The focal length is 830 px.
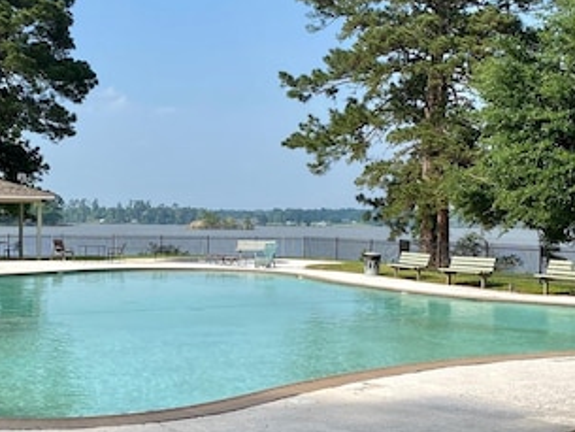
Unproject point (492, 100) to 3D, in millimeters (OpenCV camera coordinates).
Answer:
(5068, -2853, 20834)

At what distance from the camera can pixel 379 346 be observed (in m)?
12.5

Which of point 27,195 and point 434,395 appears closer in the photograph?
point 434,395

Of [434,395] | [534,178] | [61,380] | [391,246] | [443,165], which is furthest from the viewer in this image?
[391,246]

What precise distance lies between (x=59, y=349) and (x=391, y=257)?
21.6 meters

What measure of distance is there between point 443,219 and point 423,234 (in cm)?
137

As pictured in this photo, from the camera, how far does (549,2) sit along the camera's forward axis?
25.2m

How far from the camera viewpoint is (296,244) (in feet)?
116

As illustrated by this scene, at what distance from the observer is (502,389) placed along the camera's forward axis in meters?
8.10

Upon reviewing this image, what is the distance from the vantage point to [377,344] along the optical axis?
41.6 feet

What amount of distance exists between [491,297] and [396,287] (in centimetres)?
239

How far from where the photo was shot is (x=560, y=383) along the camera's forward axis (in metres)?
8.52

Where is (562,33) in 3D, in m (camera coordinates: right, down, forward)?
(6.56, -4.38, 20.21)

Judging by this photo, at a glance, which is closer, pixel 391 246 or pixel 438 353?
pixel 438 353

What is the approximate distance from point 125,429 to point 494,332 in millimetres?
9171

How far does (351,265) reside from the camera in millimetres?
28431

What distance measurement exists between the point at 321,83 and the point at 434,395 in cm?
2078

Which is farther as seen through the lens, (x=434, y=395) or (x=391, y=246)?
(x=391, y=246)

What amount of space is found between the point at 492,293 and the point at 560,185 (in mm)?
2818

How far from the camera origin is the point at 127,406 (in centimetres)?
822

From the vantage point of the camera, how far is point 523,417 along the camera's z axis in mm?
6894

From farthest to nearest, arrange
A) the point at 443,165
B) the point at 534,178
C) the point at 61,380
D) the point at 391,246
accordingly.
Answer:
1. the point at 391,246
2. the point at 443,165
3. the point at 534,178
4. the point at 61,380

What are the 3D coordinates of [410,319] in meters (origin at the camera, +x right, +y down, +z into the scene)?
(2.26, 1.92, 15.54)
